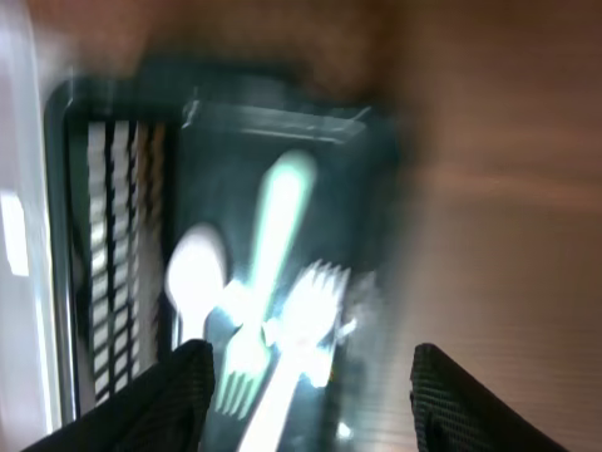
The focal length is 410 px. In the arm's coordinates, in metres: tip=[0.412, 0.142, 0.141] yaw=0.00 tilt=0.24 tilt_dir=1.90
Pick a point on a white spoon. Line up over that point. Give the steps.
White spoon: pixel (195, 274)
Going straight down, the gripper lands at: (331, 229)
Error right in the picture ~ -0.087 m
Error up in the picture ~ -0.032 m
Picture right, in the arm's axes = (cos(yaw), sin(yaw)) = (cos(0.00), sin(0.00)) = (1.000, 0.000)
Picture up, in the arm's axes = (-sin(yaw), cos(yaw)) = (0.000, 1.000)
Move = error right * picture right + error up * picture up = -0.087 * (1.000, 0.000) + (-0.032) * (0.000, 1.000) = (-0.087, -0.032) m
New position = tip + move = (0.412, 0.142) + (-0.087, -0.032) = (0.325, 0.110) m
Distance to move = sqrt((-0.087)**2 + (-0.032)**2) = 0.093 m
Lined up before moving (within 0.02 m)? 0.093 >= 0.02, so no
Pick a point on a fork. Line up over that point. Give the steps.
Fork: pixel (290, 177)
Going straight down, the gripper lands at: (331, 229)
Error right in the picture ~ -0.024 m
Error up in the picture ~ 0.031 m
Picture right, in the arm's axes = (cos(yaw), sin(yaw)) = (cos(0.00), sin(0.00)) = (1.000, 0.000)
Picture up, in the arm's axes = (-sin(yaw), cos(yaw)) = (0.000, 1.000)
Move = error right * picture right + error up * picture up = -0.024 * (1.000, 0.000) + 0.031 * (0.000, 1.000) = (-0.024, 0.031) m
New position = tip + move = (0.412, 0.142) + (-0.024, 0.031) = (0.388, 0.173) m
Distance to move = sqrt((-0.024)**2 + 0.031**2) = 0.039 m
Lined up before moving (within 0.02 m)? 0.039 >= 0.02, so no
